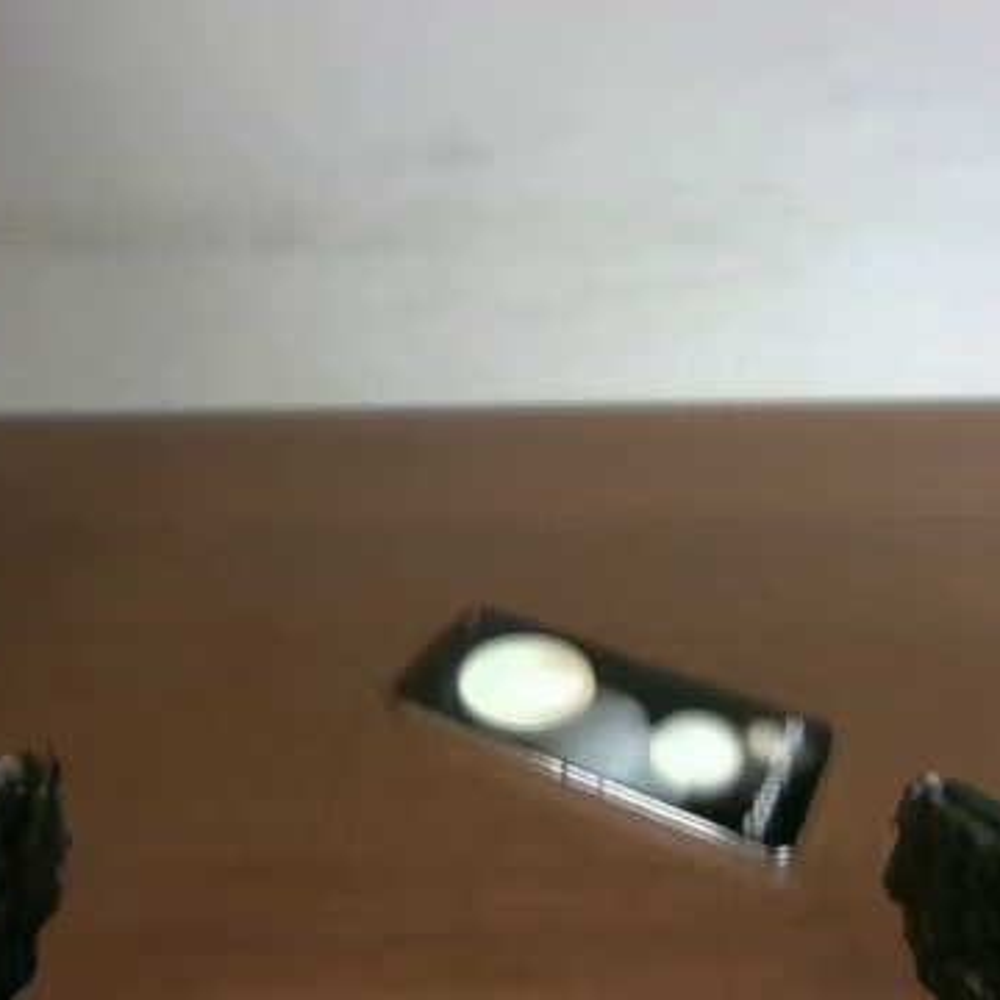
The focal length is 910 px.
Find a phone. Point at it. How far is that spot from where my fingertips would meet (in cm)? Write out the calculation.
Where the fingertips would meet: pixel (487, 820), depth ≈ 9.5 cm
Phone: pixel (681, 751), depth ≈ 34.8 cm
Ahead = object depth - fingertip depth = 34.8 - 9.5 = 25.3 cm
Right of the fingertips ≈ 7.3 cm
Down from the fingertips ≈ 6.3 cm
Straight-line distance = √(ahead² + right² + down²) = √(25.3² + 7.3² + 6.3²) = 27.1 cm
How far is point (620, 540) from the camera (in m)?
0.480
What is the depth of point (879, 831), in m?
0.310
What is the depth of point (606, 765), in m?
0.343
